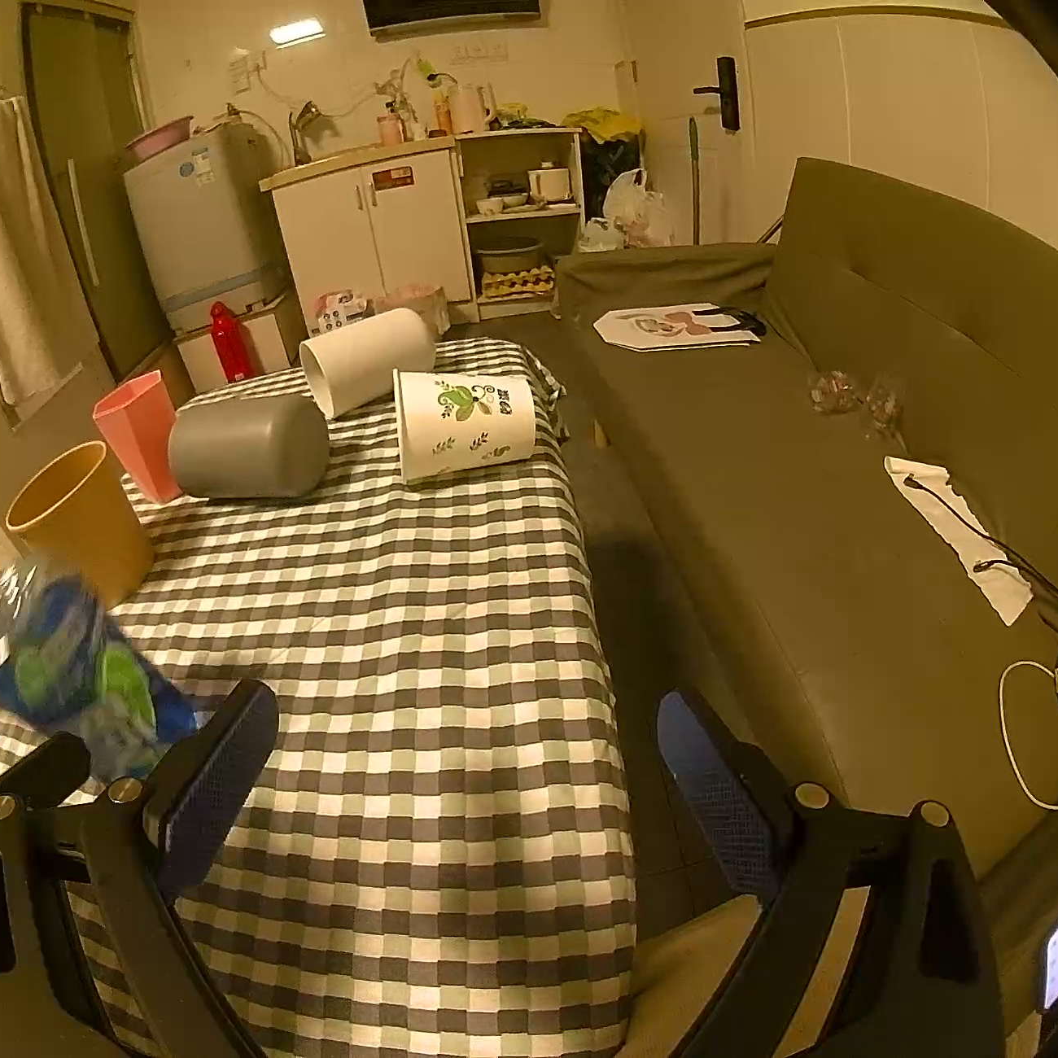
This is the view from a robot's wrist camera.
> Tell me the distance between the camera and the brown paper cup at (74, 512). Round it.
Around 0.23 m
> I'm trying to figure out if the cloth at (422, 876) or the leaf-print cup at (454, 420) is closer to the camera. Which?
The cloth
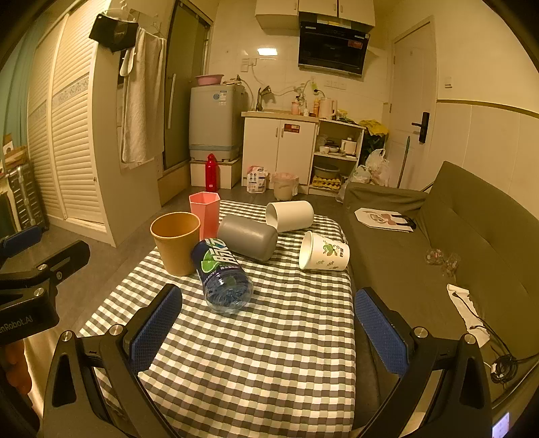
> Tell me the distance between the camera and the blue plastic bottle. Round it.
Around 0.27 m
> I'm trying to figure out if the cloth at (272, 368) or the white cup at (319, 253) is closer to the camera. Which?
The cloth
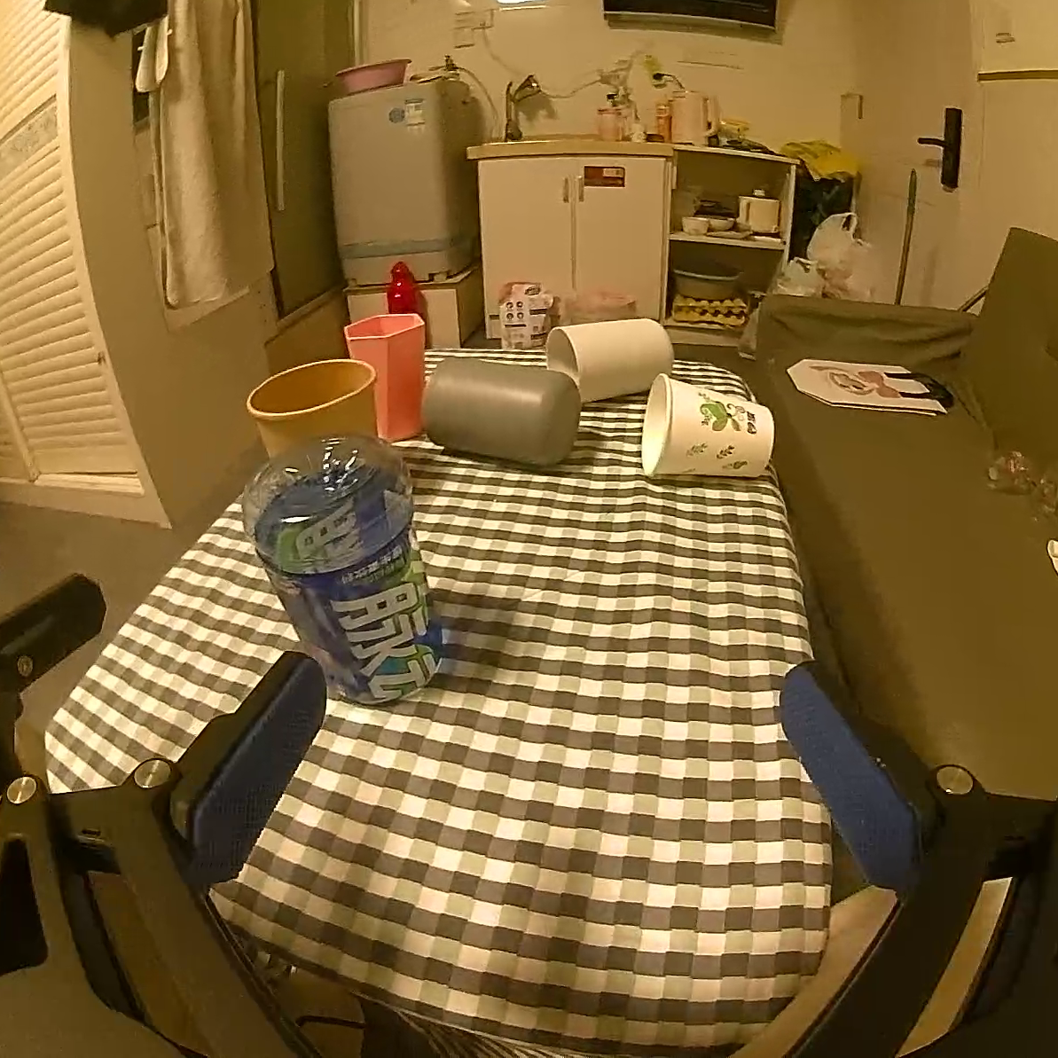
> Tell me the distance between the camera and the brown paper cup at (326, 407). Round it.
Around 0.30 m
> I'm trying to figure out if the white cup at (696, 431) or the cloth at (573, 843) is closer to the camera. Which?
The cloth
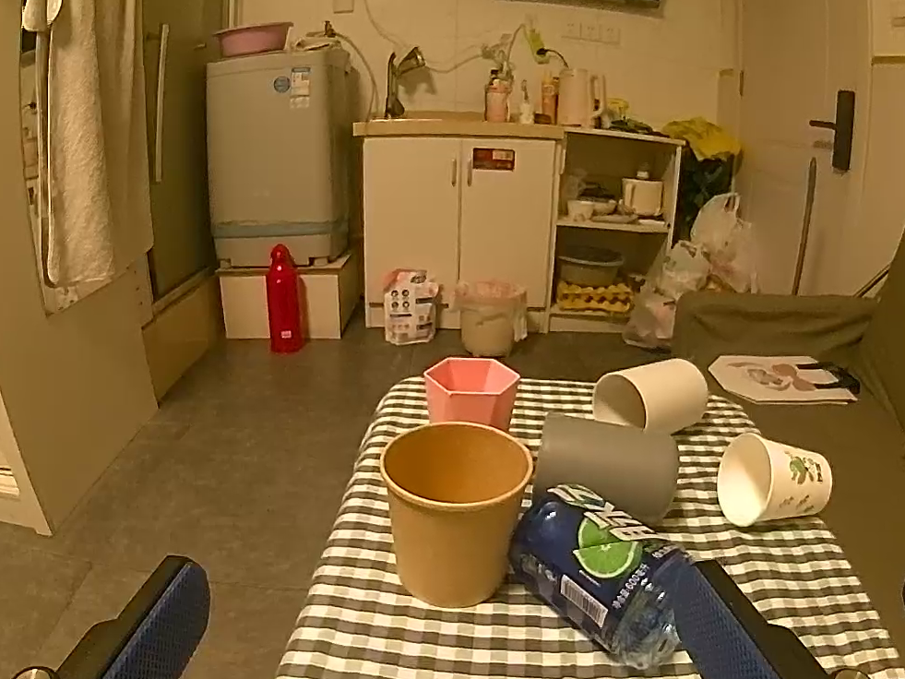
> Tell me the distance between the camera and the blue plastic bottle. Round it.
Around 0.29 m
